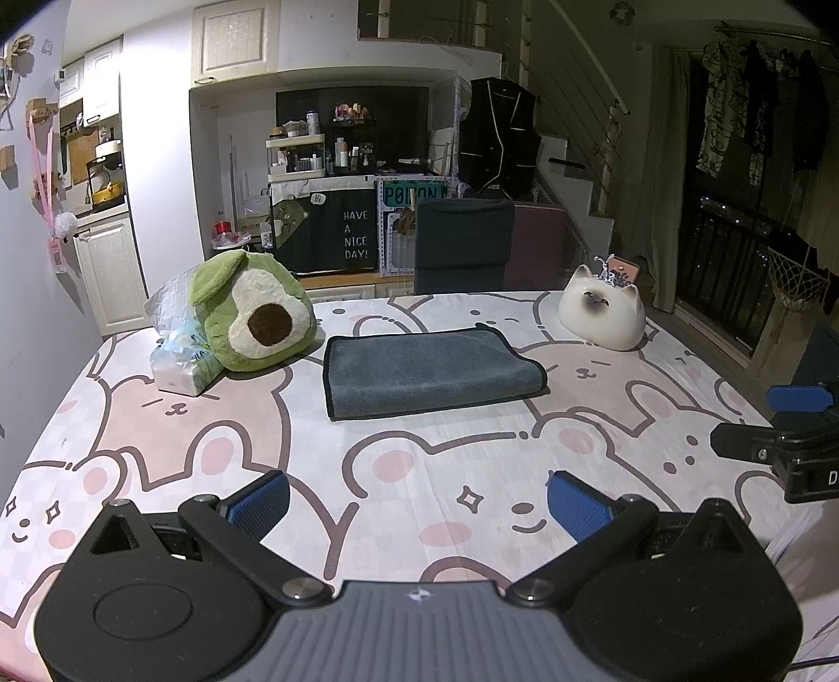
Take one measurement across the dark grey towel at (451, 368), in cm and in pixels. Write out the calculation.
Real size ~ 29.6 cm
Edge pixels: (323, 379), (536, 362)
Apparent size = sqrt((536 - 323)**2 + (379 - 362)**2) = 214 px
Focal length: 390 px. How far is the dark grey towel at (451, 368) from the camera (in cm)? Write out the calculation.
Depth = focal length * real size / apparent size = 390 * 29.6 / 214 = 53.9 cm
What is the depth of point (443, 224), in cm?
128.5
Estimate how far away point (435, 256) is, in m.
1.351
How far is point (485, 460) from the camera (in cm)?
43.1
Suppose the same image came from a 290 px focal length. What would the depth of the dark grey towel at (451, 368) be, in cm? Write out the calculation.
Depth = focal length * real size / apparent size = 290 * 29.6 / 214 = 40.1 cm
